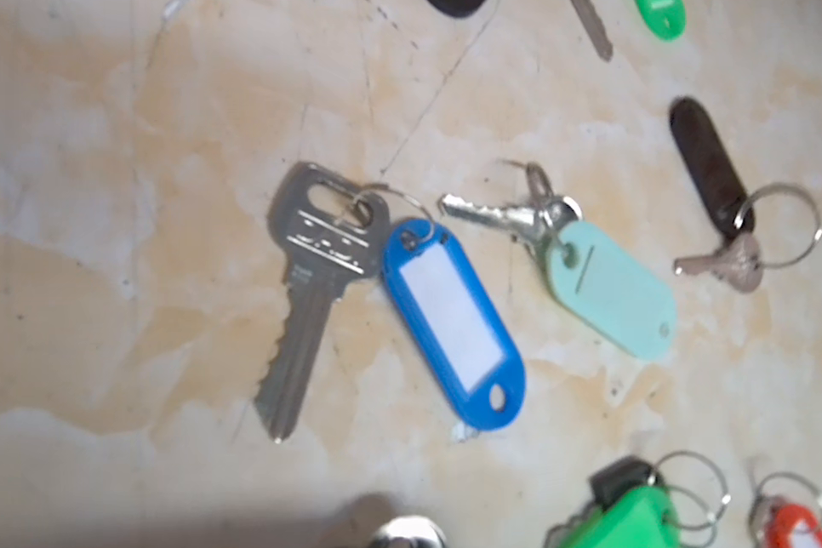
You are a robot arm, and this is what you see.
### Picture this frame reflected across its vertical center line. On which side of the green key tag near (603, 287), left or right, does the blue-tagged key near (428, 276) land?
Right

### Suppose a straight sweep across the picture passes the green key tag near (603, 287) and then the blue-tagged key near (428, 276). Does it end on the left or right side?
Left

